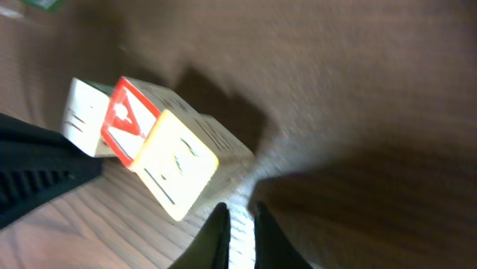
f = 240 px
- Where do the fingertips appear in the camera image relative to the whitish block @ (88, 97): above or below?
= below
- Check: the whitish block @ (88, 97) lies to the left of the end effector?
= yes
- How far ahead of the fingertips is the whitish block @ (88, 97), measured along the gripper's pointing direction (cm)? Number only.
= 3.6
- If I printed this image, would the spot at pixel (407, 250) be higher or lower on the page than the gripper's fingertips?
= lower
